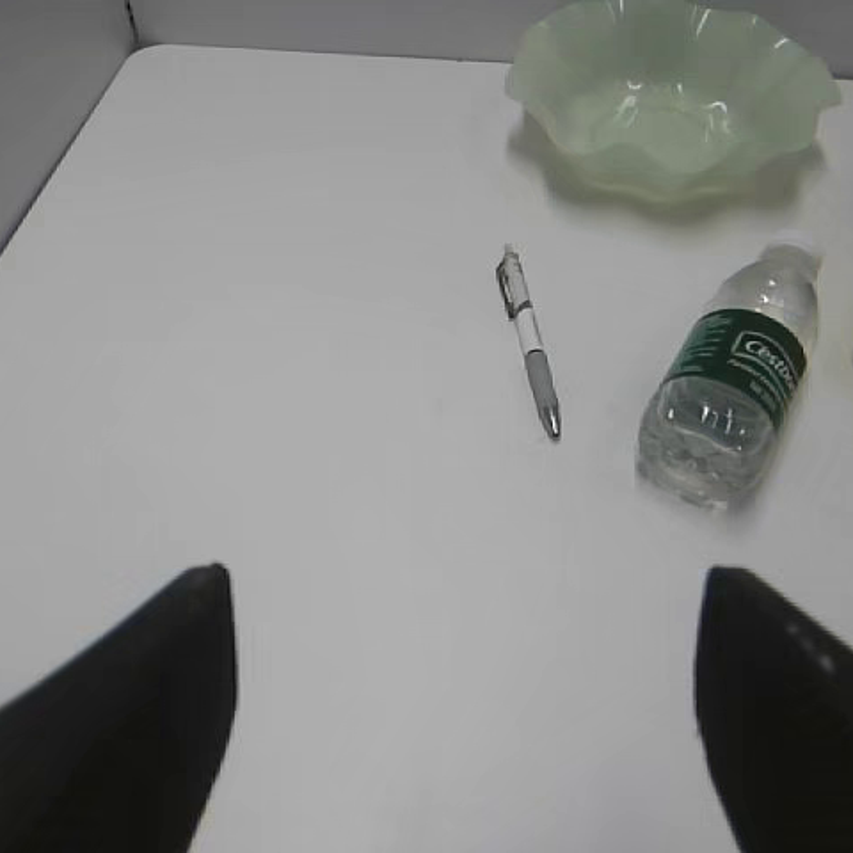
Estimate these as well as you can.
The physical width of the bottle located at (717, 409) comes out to 5.3cm.
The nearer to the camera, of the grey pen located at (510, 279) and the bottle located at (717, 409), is the bottle.
